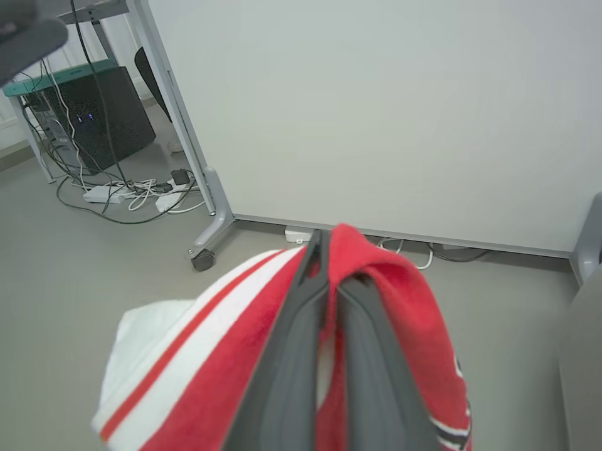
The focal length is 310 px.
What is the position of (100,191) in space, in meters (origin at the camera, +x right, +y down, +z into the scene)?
(-0.903, -0.153, 1.463)

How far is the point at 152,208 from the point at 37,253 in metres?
0.42

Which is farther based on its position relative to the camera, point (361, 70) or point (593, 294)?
point (361, 70)

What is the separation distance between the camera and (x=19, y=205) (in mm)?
1587

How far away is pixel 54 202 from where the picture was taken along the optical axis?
1530 mm

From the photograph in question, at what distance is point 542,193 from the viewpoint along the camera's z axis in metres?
0.56

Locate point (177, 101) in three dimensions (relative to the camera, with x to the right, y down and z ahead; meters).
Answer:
(-0.322, -0.325, 0.828)

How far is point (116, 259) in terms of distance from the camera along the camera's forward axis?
1.05m

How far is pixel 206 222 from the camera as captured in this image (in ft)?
3.75

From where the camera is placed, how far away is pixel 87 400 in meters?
0.66

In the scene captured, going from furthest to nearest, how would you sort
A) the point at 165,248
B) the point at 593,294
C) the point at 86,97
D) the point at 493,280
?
the point at 86,97 → the point at 165,248 → the point at 493,280 → the point at 593,294

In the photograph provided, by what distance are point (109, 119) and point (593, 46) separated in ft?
6.72

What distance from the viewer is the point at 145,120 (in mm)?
2021

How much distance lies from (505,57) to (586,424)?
53.3cm

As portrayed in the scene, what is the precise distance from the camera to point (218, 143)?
0.85 metres

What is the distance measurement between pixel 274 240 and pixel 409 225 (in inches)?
16.80

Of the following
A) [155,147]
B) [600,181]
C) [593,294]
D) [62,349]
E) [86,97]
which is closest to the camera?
[593,294]

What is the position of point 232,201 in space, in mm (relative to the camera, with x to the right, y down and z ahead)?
(-208, -76, 972)

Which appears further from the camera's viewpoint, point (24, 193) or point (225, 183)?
point (24, 193)

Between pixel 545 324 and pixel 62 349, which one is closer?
pixel 545 324

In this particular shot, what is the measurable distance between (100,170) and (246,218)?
1.14 m

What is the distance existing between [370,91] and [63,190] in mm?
1676

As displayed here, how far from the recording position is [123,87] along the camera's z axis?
5.990ft
